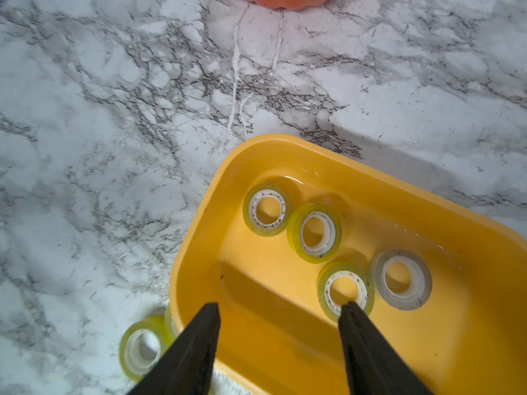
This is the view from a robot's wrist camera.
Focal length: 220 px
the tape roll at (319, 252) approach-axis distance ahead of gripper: 9.4 cm
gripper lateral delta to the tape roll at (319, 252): right: 3.3 cm
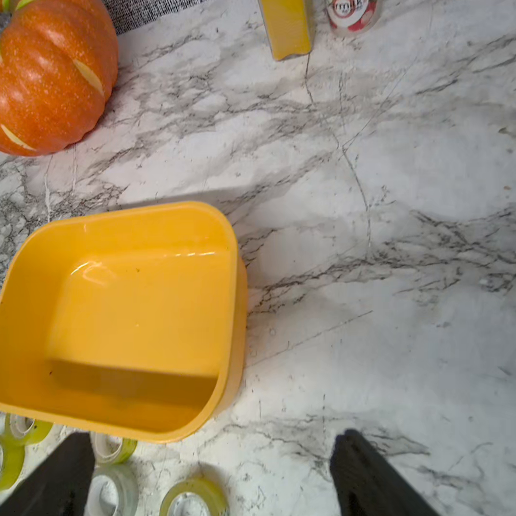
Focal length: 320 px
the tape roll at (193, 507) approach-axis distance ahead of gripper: 8.2 cm
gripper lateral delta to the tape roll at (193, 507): left: 1.7 cm
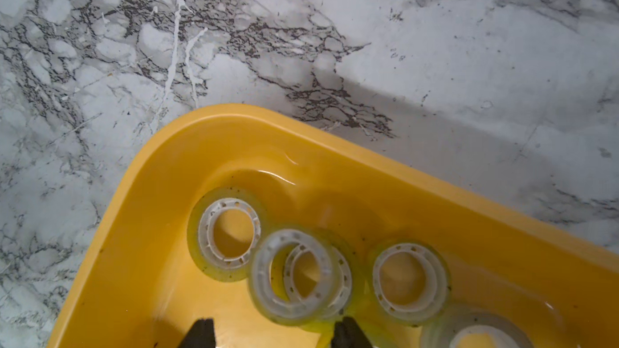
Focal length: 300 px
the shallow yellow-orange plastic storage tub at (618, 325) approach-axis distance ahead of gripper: 3.0 cm
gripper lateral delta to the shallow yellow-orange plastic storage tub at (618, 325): right: 15.3 cm
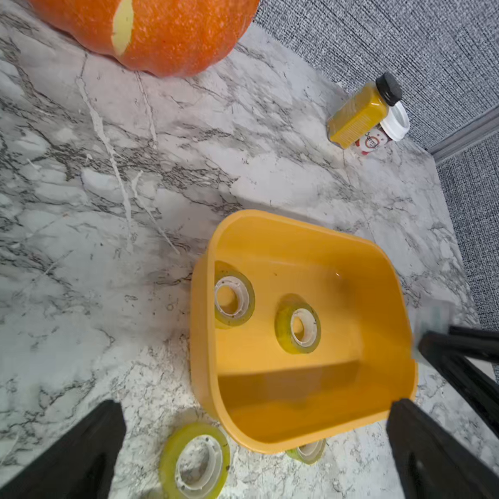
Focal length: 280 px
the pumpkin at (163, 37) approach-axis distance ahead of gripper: 20.0 cm
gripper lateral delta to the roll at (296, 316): right: 4.6 cm
